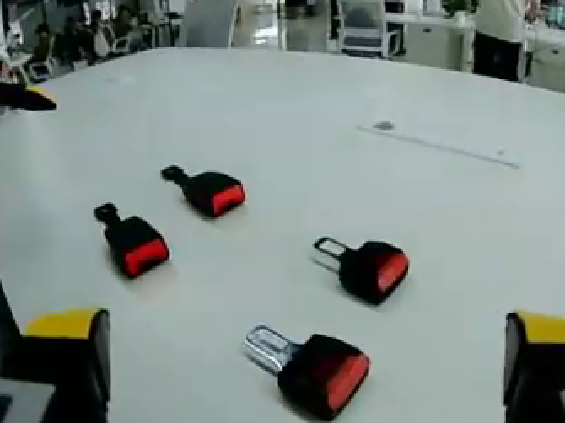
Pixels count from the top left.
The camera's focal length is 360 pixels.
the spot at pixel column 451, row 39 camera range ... 2.66 meters
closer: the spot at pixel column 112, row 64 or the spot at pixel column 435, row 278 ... The spot at pixel column 435, row 278
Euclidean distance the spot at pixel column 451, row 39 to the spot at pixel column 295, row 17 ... 3.68 meters
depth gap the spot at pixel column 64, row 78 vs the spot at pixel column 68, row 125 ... 0.60 meters
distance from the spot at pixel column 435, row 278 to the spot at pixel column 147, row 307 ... 0.26 meters
